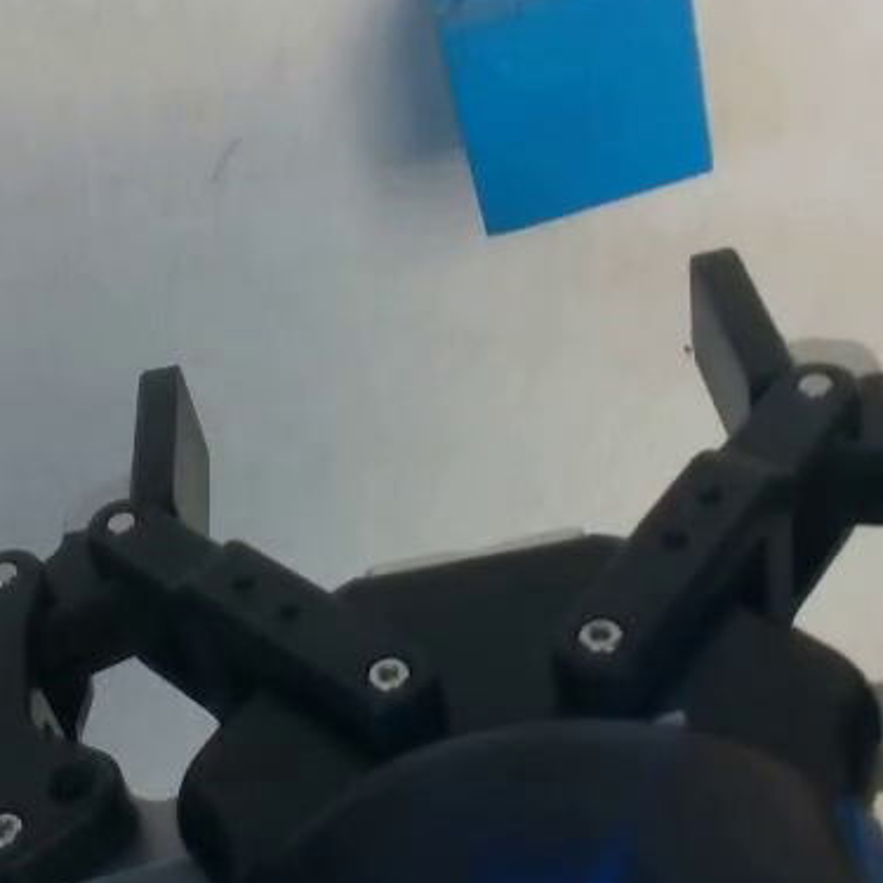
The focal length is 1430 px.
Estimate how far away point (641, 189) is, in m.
0.31
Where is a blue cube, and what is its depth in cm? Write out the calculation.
Pixel: (566, 81)
Edge pixels: (453, 96), (699, 40)
Size in the image = √((699 − 453)² + (96 − 40)²) = 252 px
Actual size ≈ 4.9 cm
Distance = focal length × actual size ÷ size in the image = 1430 × 4.9 ÷ 252 = 27.8 cm
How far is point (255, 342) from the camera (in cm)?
39.7
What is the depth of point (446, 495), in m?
0.43
